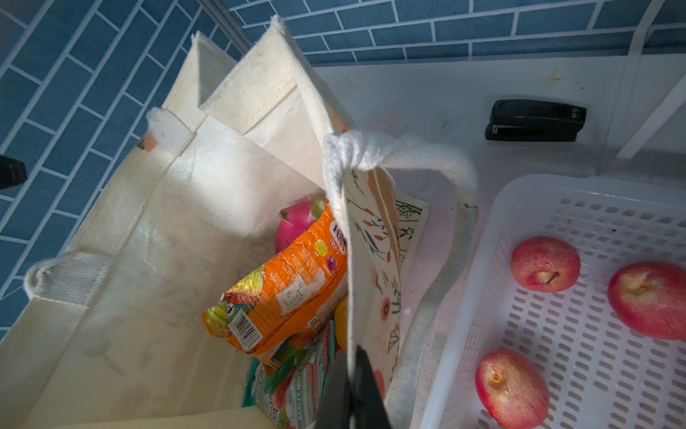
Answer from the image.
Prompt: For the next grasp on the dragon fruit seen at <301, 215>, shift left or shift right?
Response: Left

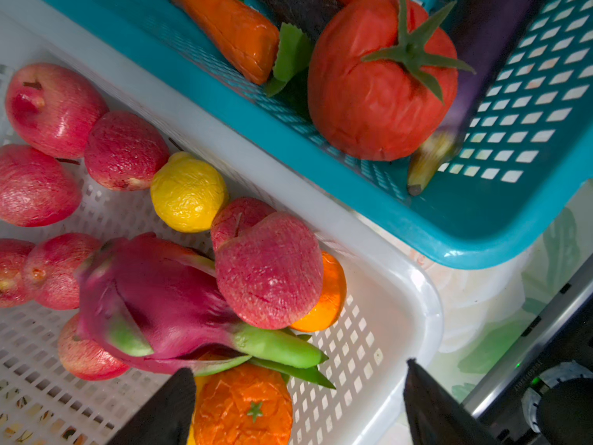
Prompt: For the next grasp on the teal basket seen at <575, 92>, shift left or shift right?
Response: Right

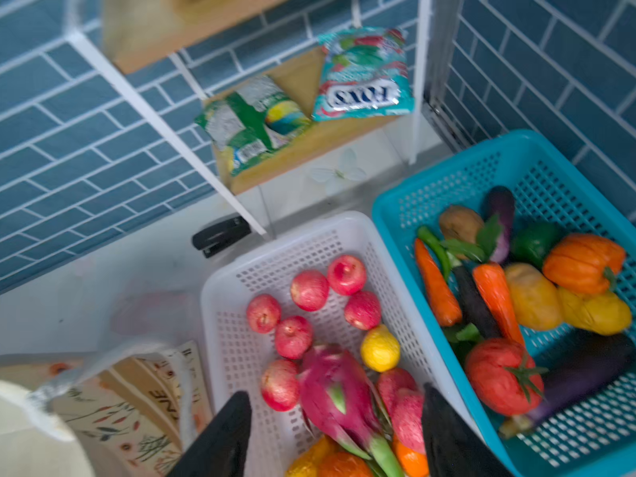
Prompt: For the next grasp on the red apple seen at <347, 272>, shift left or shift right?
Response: Right

